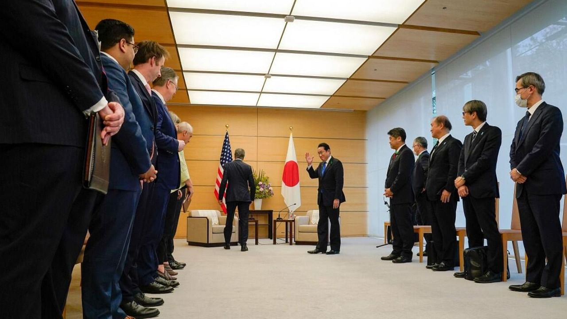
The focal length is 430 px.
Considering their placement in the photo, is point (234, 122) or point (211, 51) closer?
point (211, 51)

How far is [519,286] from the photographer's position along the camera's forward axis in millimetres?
3271

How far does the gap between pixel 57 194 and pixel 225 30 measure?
5089mm

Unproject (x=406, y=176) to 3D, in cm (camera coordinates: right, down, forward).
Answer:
(153, 21, 533)

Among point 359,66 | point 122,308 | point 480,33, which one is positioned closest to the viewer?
point 122,308

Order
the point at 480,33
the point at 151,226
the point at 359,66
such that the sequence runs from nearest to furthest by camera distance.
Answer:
the point at 151,226 → the point at 480,33 → the point at 359,66

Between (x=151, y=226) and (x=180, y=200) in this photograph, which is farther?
(x=180, y=200)

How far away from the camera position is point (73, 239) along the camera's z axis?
123 centimetres

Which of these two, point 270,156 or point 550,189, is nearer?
point 550,189

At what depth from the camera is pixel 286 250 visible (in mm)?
6664

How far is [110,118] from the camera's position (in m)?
1.18

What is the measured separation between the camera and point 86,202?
3.94 feet

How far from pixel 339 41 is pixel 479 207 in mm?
3282

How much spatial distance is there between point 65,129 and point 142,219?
4.95 feet

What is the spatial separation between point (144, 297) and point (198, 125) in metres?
7.69

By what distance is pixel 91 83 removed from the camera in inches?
43.8

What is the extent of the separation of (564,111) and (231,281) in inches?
154

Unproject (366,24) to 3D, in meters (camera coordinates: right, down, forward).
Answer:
(1.07, -1.74, 5.53)

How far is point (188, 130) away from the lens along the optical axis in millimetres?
4125

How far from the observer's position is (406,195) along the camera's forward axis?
5.34m

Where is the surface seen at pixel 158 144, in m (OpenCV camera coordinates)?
(-0.80, -0.10, 2.77)

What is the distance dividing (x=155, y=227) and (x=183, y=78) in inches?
223

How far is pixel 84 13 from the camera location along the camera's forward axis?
17.3 ft
